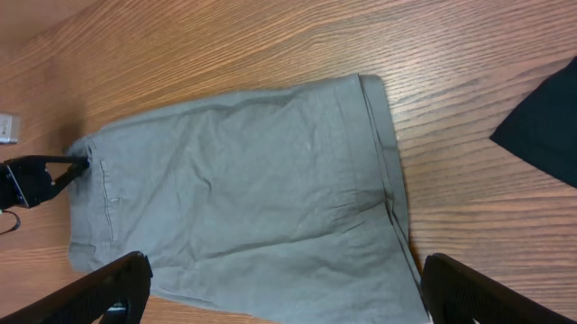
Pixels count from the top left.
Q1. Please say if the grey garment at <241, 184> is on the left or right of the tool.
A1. left

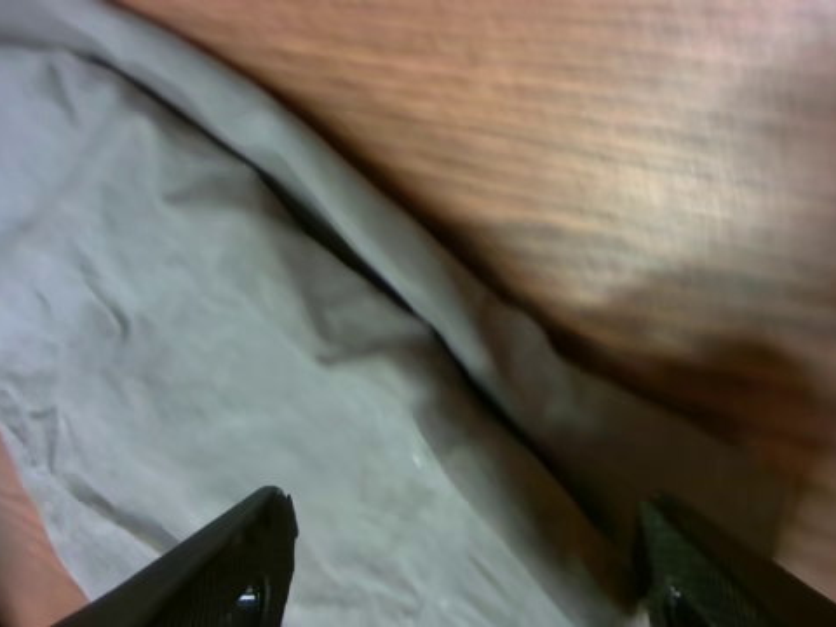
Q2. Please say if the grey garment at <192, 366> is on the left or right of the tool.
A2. left

